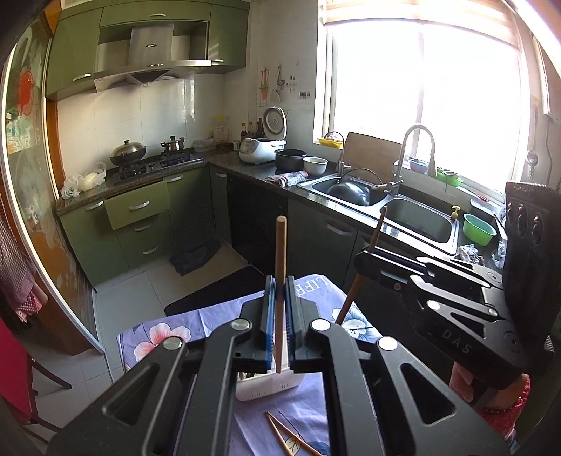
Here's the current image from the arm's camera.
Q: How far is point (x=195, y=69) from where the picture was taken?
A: roughly 4.3 feet
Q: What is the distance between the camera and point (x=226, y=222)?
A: roughly 5.6 feet
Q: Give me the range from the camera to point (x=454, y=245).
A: roughly 2.1 feet
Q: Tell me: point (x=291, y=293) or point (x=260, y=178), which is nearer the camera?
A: point (x=291, y=293)
